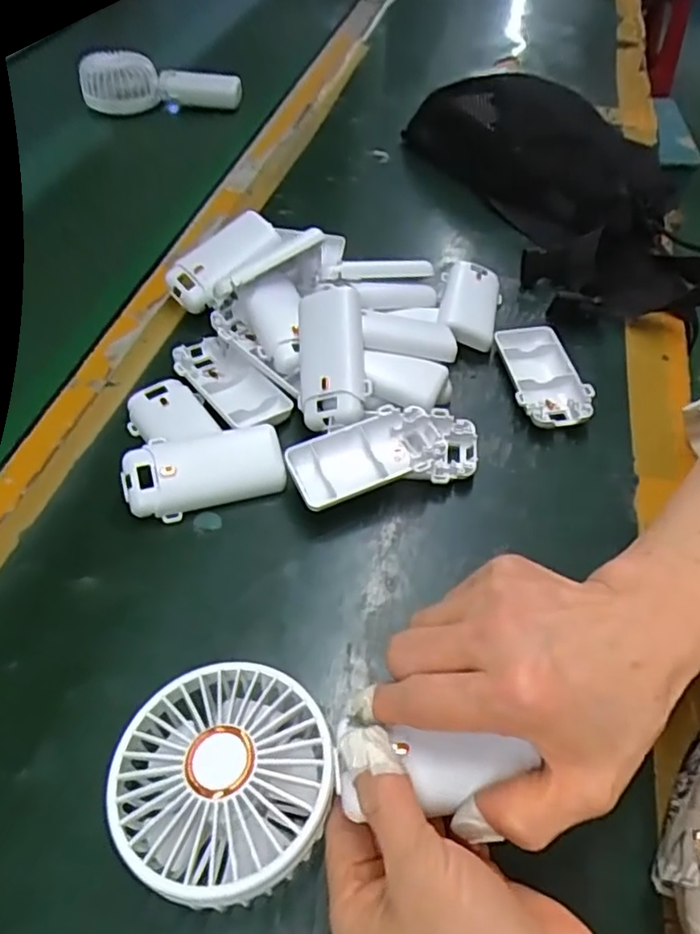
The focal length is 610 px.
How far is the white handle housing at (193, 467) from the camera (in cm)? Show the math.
Opposite edges: (122, 490), (285, 465)
Real span ≈ 10.1 cm
Span in the image = sqrt((285 - 122)^2 + (490 - 465)^2) = 165 px
Distance = focal length * real span / span in the image = 610 * 10.1 / 165 = 37.3 cm
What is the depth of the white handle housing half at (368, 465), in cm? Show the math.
Opposite edges: (288, 472), (476, 431)
Real span ≈ 12.1 cm
Span in the image = sqrt((476 - 288)^2 + (472 - 431)^2) = 192 px
Distance = focal length * real span / span in the image = 610 * 12.1 / 192 = 38.4 cm
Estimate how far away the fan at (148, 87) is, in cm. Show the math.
Opposite edges: (79, 83), (241, 83)
Real span ≈ 19.4 cm
Span in the image = 241 - 79 = 162 px
Distance = focal length * real span / span in the image = 610 * 19.4 / 162 = 73.0 cm
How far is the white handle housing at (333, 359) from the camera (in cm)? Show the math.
Opposite edges: (331, 285), (333, 429)
Real span ≈ 9.5 cm
Span in the image = sqrt((333 - 331)^2 + (429 - 285)^2) = 144 px
Distance = focal length * real span / span in the image = 610 * 9.5 / 144 = 40.2 cm
